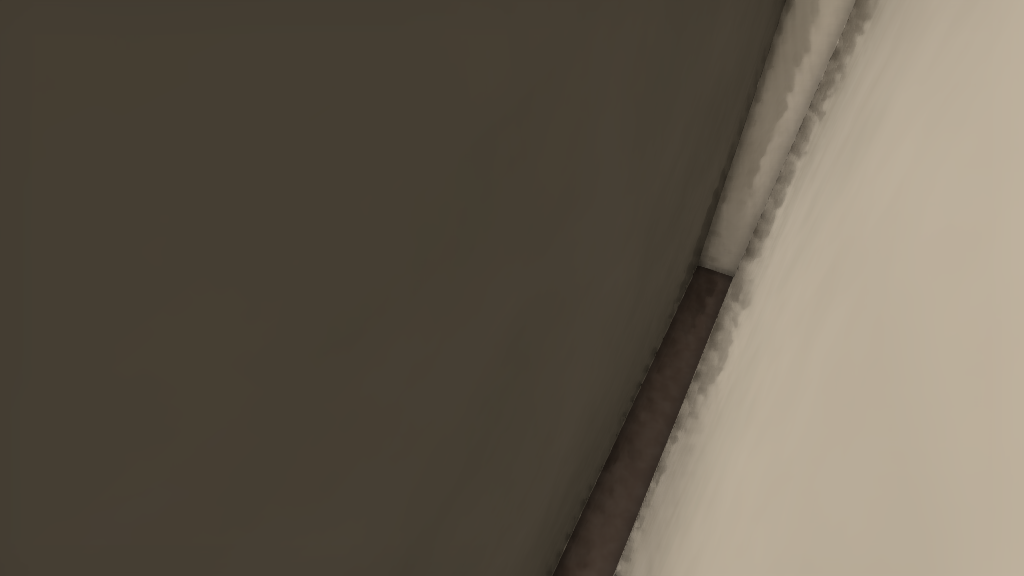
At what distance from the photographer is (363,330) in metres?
0.18

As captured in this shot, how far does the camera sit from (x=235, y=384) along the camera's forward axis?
0.449ft

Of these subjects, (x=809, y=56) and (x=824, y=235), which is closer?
(x=824, y=235)

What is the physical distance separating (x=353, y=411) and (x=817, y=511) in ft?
0.55

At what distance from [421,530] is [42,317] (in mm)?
273

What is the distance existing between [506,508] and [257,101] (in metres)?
0.49

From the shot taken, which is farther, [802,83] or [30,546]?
[802,83]

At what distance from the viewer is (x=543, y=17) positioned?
0.21 meters

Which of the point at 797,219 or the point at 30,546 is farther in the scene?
the point at 797,219

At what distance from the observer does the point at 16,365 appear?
0.297 feet

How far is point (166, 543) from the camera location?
0.14 meters

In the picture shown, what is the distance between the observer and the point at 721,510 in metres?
0.19

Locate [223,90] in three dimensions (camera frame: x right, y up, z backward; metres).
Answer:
(-0.068, 0.047, -0.105)

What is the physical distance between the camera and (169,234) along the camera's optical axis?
10.6 cm

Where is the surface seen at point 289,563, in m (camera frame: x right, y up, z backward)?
(-0.096, -0.119, -0.193)

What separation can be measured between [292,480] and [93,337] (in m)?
0.10

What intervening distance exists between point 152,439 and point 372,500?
13.7cm

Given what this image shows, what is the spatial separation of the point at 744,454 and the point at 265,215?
0.667ft

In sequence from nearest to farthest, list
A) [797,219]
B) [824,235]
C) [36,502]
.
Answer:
1. [36,502]
2. [824,235]
3. [797,219]

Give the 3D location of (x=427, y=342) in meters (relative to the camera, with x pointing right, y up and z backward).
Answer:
(-0.043, -0.028, -0.225)

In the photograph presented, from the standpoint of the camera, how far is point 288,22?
112mm

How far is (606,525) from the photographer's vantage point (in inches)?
52.09

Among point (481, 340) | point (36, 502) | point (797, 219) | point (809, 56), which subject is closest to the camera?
point (36, 502)
